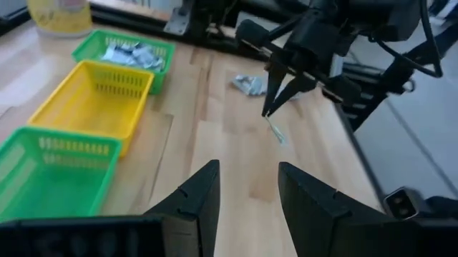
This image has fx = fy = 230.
(1) Along the gripper's pointing direction, how far is the fingertip plane from the yellow bin at column 94, row 104 (inches)?
Solution: 10.8
(2) Is the target, the yellow bin at column 94, row 104, left or right of where the fingers are?
Solution: left
